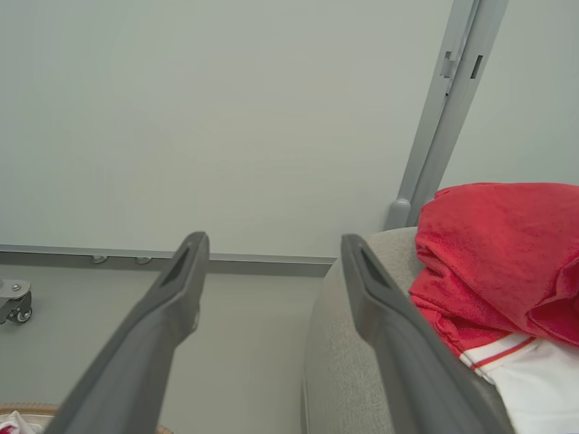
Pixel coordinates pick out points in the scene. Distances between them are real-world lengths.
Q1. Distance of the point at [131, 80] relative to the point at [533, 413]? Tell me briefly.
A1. Somewhere around 62.2 cm.

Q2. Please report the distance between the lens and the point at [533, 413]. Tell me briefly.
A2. Roughly 21.0 cm from the viewpoint.

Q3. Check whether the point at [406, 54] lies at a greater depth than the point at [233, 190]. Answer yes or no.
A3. no

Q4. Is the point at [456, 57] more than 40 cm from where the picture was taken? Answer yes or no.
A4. yes

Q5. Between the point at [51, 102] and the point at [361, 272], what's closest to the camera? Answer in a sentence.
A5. The point at [361, 272] is nearer the lens.

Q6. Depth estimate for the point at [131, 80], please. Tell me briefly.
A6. Roughly 52.5 cm.

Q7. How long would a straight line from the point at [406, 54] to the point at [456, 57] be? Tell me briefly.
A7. About 8.3 cm apart.

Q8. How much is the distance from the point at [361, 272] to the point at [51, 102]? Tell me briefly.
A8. roughly 65.0 cm

